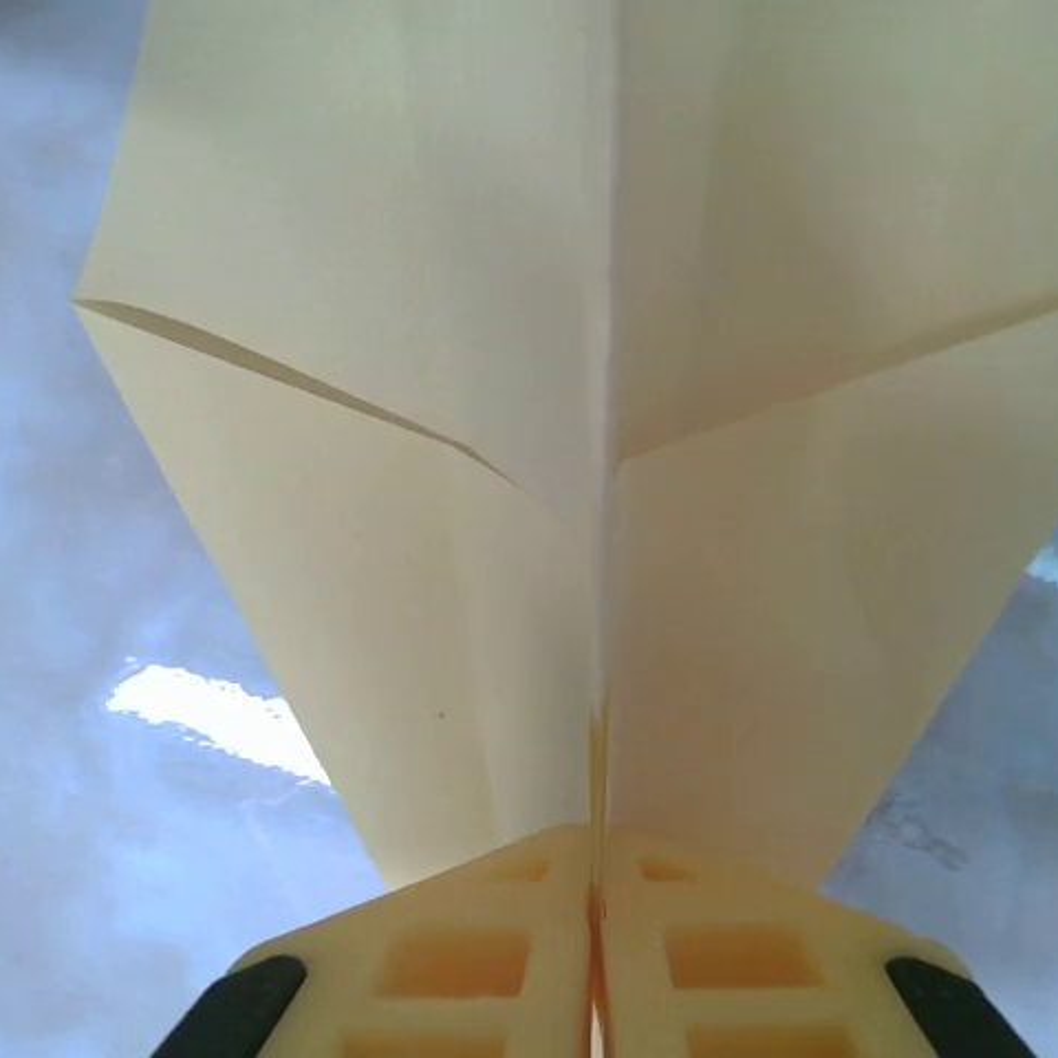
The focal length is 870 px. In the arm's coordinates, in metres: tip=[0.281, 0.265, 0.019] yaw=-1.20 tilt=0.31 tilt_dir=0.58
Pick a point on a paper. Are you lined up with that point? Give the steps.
Paper: at (847, 265)
Going straight down, the gripper lands at: (606, 823)
Error right in the image ≈ 0.026 m
Error up in the image ≈ 0.064 m
Image right, in the arm's axes = (cos(yaw), sin(yaw)) = (cos(-1.20), sin(-1.20)) = (0.362, -0.932)
Image up, in the arm's axes = (-sin(yaw), cos(yaw)) = (0.932, 0.362)
Move = error right × image right + error up × image up = 0.026 × (0.362, -0.932) + 0.064 × (0.932, 0.362) = (0.069, -0.001) m
Target = tip + move = (0.281, 0.265) + (0.069, -0.001) = (0.350, 0.264) m
Distance to move = √(0.069² + (-0.001)²) = 0.069 m
Lined up (within 0.02 m)? 0.069 ≥ 0.02, so no
